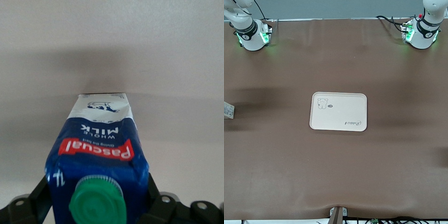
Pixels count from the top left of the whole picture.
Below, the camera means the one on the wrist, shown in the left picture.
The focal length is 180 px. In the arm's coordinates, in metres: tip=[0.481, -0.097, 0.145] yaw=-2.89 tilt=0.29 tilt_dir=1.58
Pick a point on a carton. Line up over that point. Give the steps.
Carton: pixel (97, 163)
Spot straight below the gripper: (109, 114)
Error right in the picture ≈ 0.006 m (measured in the arm's xy plane; from this camera angle, the point appears left of the landing spot)
Error up in the picture ≈ 0.046 m (measured in the arm's xy plane; from this camera angle, the point appears below the landing spot)
Picture right, in the arm's axes = (cos(yaw), sin(yaw)) = (cos(-2.89), sin(-2.89)) = (-0.969, -0.249)
Picture up, in the arm's axes = (-sin(yaw), cos(yaw)) = (0.249, -0.969)
Move = error right · picture right + error up · picture up = 0.006 · (-0.969, -0.249) + 0.046 · (0.249, -0.969) = (0.006, -0.046) m
Target = tip + move = (0.481, -0.097) + (0.006, -0.046) = (0.487, -0.143) m
Length of the move = √(0.006² + (-0.046)²) = 0.046 m
Already lined up (within 0.02 m)? 0.046 ≥ 0.02, so no
